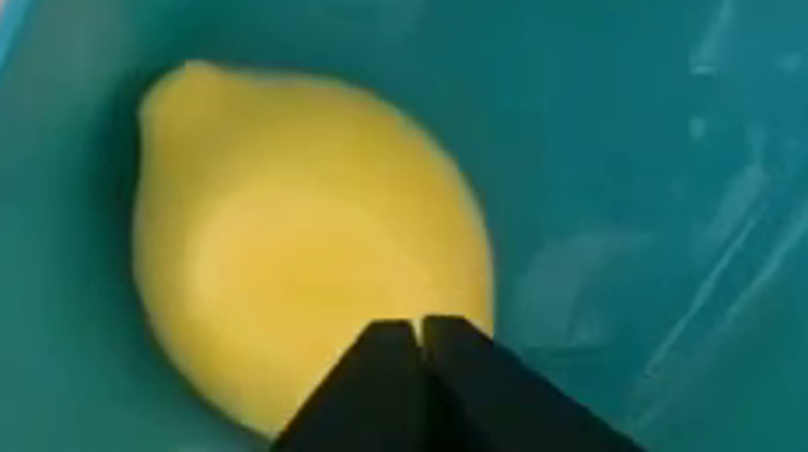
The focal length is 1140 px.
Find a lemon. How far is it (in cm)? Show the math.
Pixel: (309, 222)
Endpoints: (143, 293), (437, 146)
Size in pixels = √((437 − 143)² + (293 − 146)²) = 329 px
Physical size ≈ 4.0 cm
Distance from the camera = focal length × physical size ÷ size in pixels = 1140 × 4.0 ÷ 329 = 13.9 cm
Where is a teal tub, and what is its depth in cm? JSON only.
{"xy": [792, 82], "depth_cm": 15.2}
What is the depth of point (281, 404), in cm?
13.6
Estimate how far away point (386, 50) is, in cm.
16.1
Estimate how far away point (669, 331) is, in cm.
16.2
